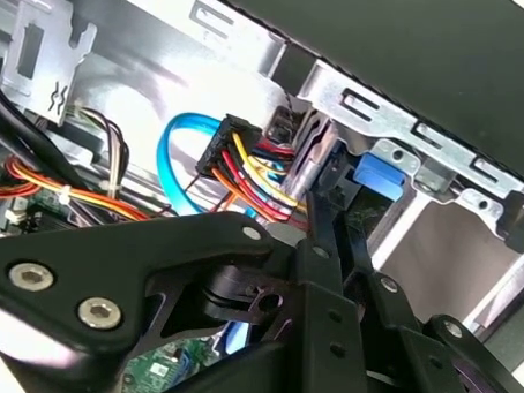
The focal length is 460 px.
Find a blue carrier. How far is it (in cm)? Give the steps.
Location: (380, 172)
Opposite edges: (357, 165), (401, 187)
Apparent span = √((401 - 357)² + (187 - 165)²) = 49 px
Physical span ≈ 1.6 cm
Depth = focal length × physical span / apparent span = 460 × 1.6 / 49 = 15.0 cm
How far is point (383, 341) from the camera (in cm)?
10.5
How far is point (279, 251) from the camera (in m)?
0.121
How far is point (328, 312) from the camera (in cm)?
9.4
